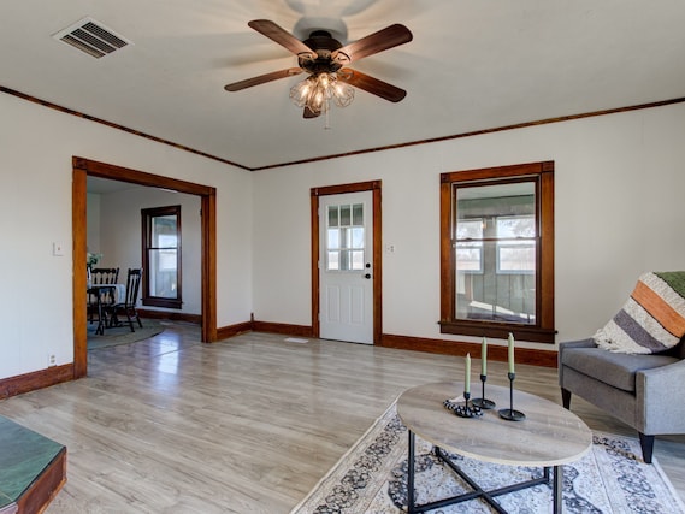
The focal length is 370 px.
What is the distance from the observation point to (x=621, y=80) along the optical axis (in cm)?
314

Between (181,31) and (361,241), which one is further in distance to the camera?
(361,241)

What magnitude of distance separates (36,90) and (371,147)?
3.57 metres

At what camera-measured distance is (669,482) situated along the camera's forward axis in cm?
199

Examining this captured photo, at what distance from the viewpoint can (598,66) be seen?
290cm

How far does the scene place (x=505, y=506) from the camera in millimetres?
1767

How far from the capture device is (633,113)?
147 inches

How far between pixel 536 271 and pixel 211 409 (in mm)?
3617

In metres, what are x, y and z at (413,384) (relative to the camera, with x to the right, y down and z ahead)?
(0.66, 1.19, 3.45)

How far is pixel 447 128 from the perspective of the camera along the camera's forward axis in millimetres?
4235

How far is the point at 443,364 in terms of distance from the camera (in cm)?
413

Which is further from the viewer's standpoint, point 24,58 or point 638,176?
point 638,176

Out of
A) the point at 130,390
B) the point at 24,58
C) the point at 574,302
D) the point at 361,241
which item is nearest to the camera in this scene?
the point at 24,58

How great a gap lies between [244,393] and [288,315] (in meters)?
2.46

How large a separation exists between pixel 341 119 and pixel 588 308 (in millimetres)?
3271

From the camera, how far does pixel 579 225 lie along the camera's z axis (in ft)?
13.0

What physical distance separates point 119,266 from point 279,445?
697cm

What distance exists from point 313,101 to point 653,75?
2.79m

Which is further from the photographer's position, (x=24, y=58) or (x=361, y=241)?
(x=361, y=241)

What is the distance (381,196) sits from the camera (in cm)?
494

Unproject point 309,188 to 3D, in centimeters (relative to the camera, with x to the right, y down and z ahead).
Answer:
(-50, -103, 548)

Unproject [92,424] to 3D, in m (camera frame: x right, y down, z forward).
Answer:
(-1.80, 1.20, 2.54)

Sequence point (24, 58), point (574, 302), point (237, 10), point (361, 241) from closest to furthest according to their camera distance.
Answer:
point (237, 10), point (24, 58), point (574, 302), point (361, 241)
